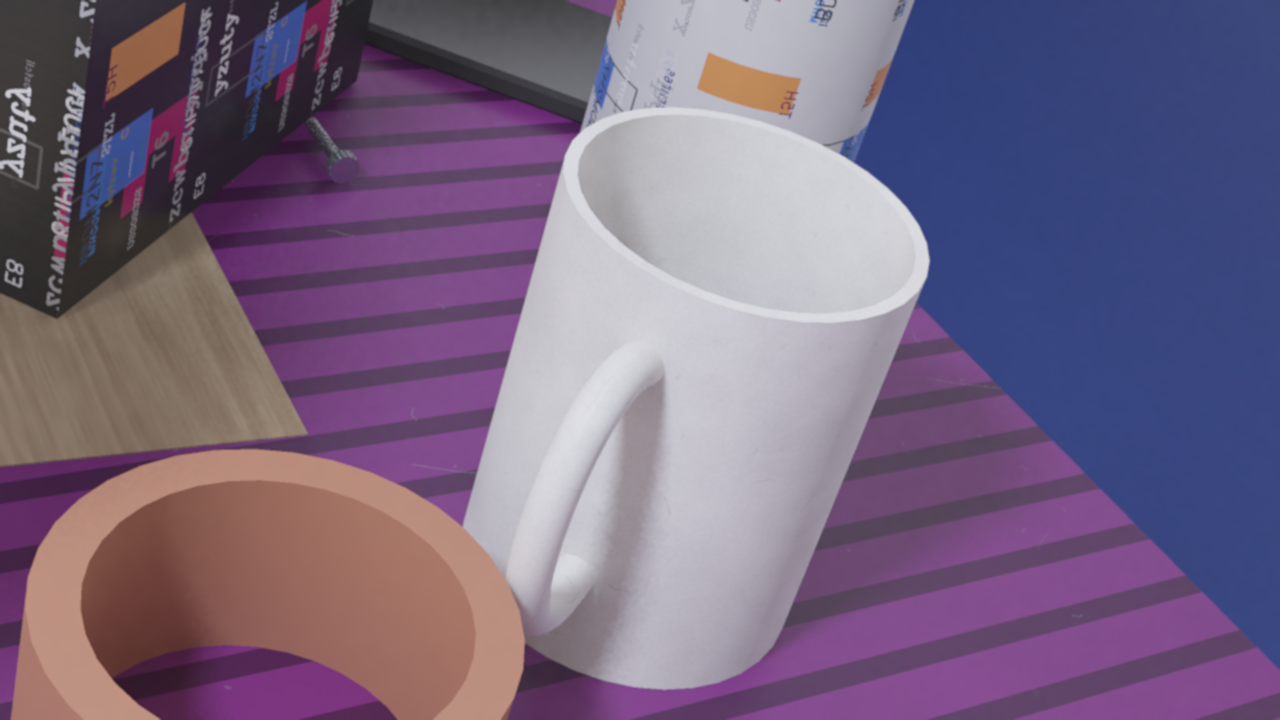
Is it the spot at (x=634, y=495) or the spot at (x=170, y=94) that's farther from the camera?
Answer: The spot at (x=170, y=94).
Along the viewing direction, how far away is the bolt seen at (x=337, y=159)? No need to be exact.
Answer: 61cm.
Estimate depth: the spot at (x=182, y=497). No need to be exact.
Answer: 42cm.
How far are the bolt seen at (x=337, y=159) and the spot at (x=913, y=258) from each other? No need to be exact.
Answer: 22cm.
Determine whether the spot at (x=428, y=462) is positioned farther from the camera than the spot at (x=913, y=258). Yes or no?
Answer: Yes.
